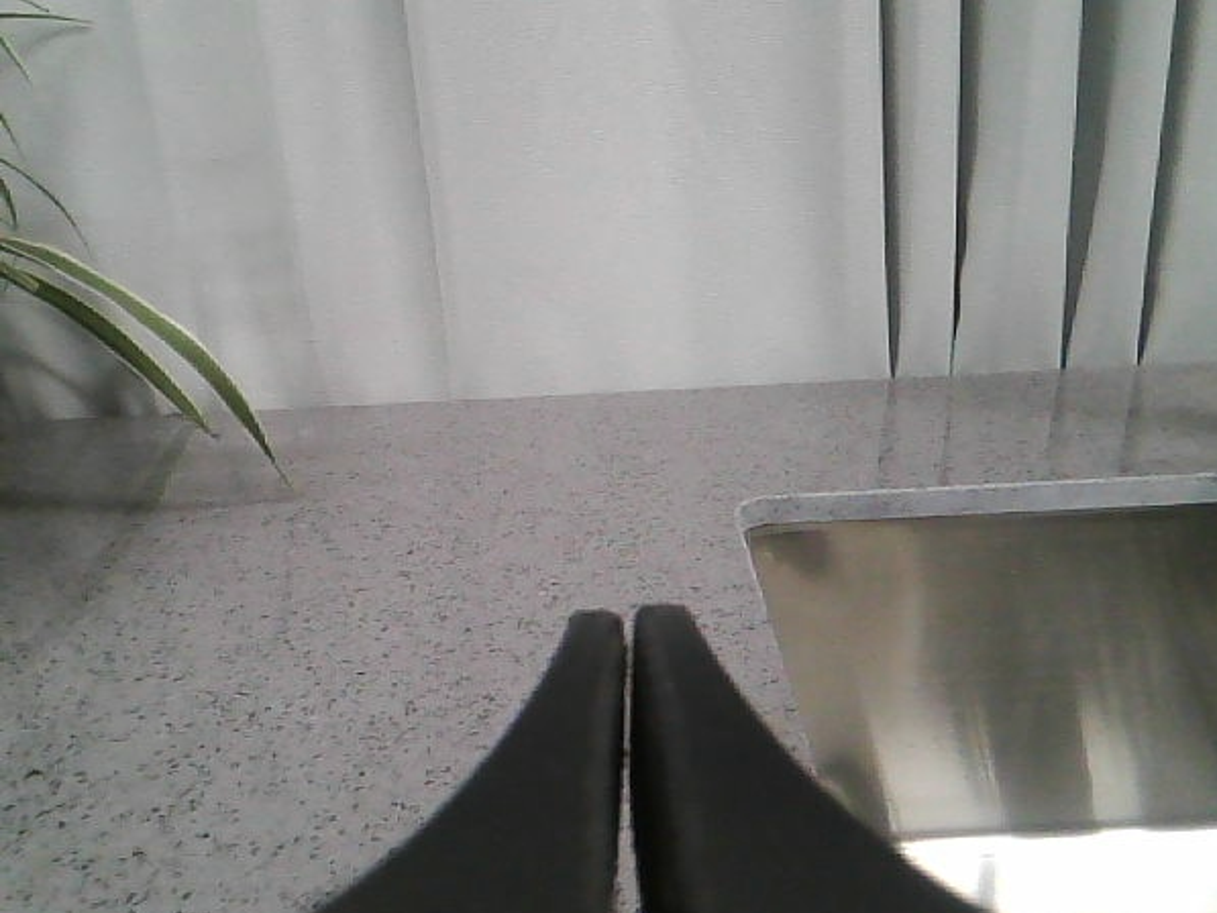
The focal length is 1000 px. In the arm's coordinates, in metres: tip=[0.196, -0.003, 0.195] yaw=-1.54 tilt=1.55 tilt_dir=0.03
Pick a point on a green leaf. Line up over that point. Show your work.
Green leaf: pixel (178, 339)
Where the gripper would land: below the picture
Offset right in the picture ≈ -0.182 m
Offset up in the picture ≈ 0.315 m
Picture right, in the arm's axes = (cos(yaw), sin(yaw)) = (cos(-1.54), sin(-1.54)) = (0.031, -1.000)
Picture up, in the arm's axes = (-sin(yaw), cos(yaw)) = (1.000, 0.031)
Move = offset right · picture right + offset up · picture up = -0.182 · (0.031, -1.000) + 0.315 · (1.000, 0.031) = (0.309, 0.192) m
New position = tip + move = (0.196, -0.003) + (0.309, 0.192) = (0.505, 0.189) m
Length of the move = √(0.309² + 0.192²) = 0.364 m
Lined up already (within 0.02 m)? 0.364 ≥ 0.02, so no
